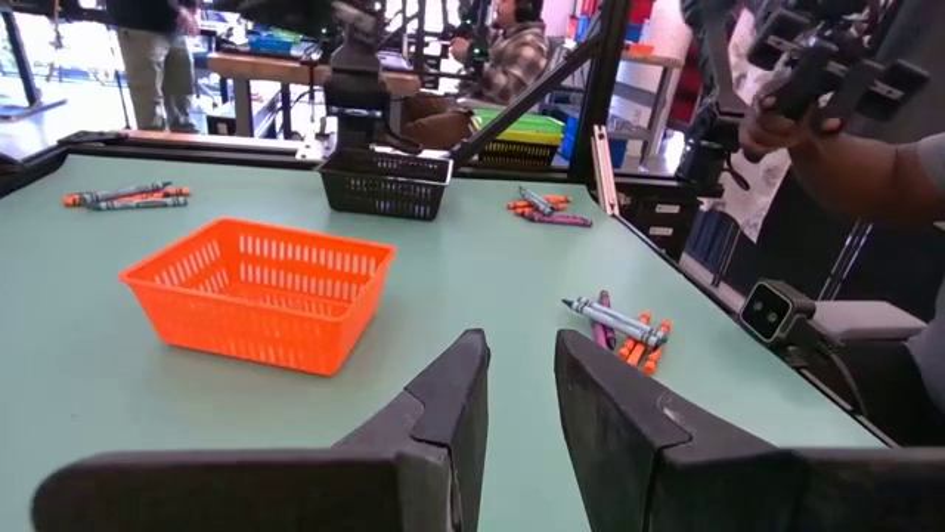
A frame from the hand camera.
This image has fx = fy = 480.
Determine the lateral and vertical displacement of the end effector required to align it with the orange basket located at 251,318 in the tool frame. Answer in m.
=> left 0.150 and down 0.071
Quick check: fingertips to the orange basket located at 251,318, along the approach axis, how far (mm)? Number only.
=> 169
